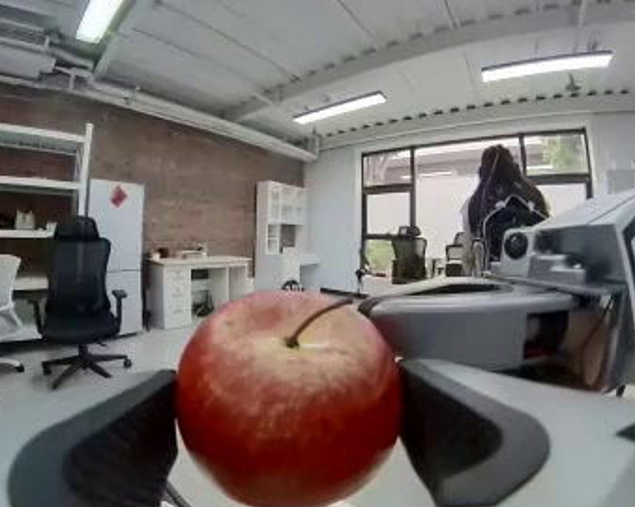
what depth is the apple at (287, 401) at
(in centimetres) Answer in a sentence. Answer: The apple at (287, 401) appears at a camera distance of 5.9 centimetres.
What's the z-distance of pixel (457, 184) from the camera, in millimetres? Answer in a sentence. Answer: In camera coordinates, pixel (457, 184) has a depth of 3518 millimetres.
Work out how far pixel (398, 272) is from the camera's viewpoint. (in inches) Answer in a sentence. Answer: In camera coordinates, pixel (398, 272) has a depth of 139.2 inches.
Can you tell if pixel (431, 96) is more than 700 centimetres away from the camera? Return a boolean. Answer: False
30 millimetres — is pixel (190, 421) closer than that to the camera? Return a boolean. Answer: False
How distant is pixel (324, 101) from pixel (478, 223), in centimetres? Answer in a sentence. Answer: The distance of pixel (478, 223) from pixel (324, 101) is about 268.0 centimetres.
